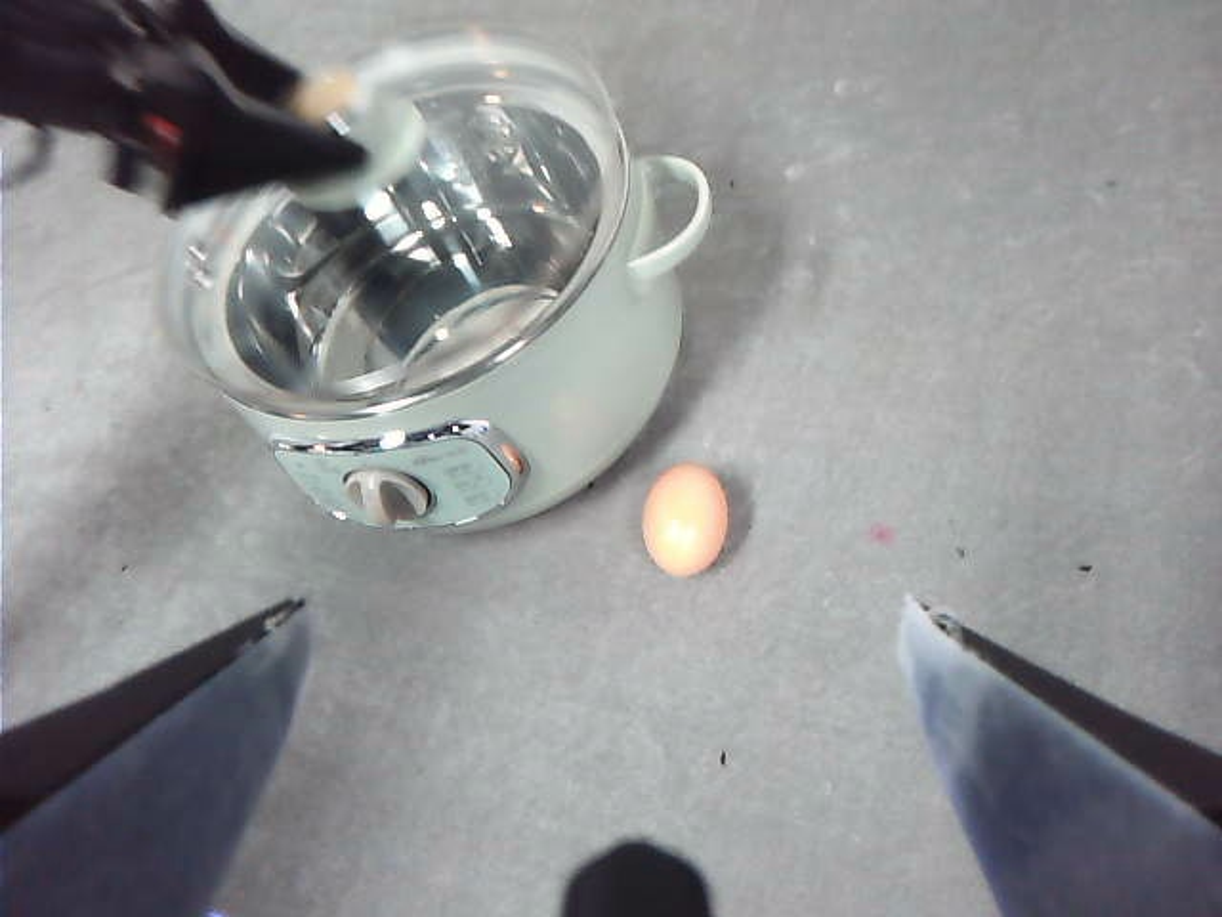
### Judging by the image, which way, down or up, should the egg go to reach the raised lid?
up

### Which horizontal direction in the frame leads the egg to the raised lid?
left

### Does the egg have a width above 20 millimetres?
yes

